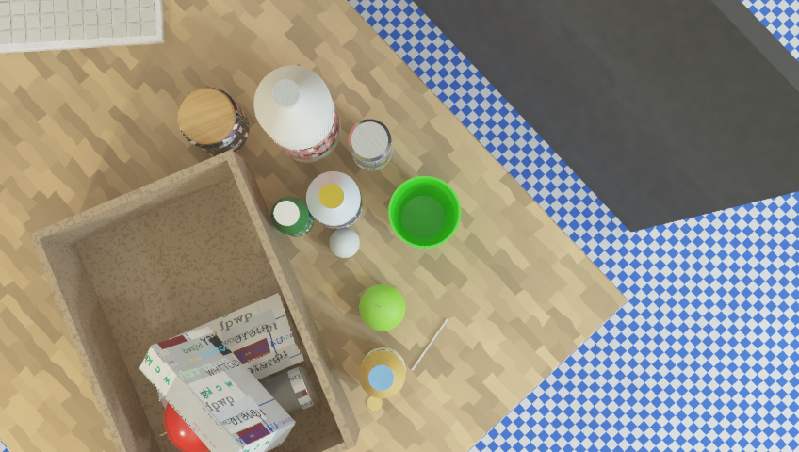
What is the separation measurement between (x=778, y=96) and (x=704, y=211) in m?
0.614

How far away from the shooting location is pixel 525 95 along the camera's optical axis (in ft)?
7.424

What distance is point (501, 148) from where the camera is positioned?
96.43 inches

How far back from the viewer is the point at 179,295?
1.642 meters

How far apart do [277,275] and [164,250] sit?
9.36 inches

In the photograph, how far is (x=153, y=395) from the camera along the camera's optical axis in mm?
1635

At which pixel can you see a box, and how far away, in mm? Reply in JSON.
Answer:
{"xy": [216, 394], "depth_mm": 1463}

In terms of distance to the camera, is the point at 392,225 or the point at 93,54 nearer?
the point at 392,225

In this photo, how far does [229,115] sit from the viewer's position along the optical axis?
5.007 ft

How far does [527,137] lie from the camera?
245.0 centimetres

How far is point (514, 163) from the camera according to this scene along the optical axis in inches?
96.37

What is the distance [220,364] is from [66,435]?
0.277m

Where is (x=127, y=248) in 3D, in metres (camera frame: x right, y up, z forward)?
(-0.358, -0.029, 1.645)

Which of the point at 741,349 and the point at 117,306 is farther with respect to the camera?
the point at 741,349

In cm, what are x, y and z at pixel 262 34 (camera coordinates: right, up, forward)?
(-18.2, 25.5, 166.2)

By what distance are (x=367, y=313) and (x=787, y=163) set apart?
54.7 cm

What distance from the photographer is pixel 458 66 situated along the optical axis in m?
2.458

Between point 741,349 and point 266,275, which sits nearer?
point 266,275
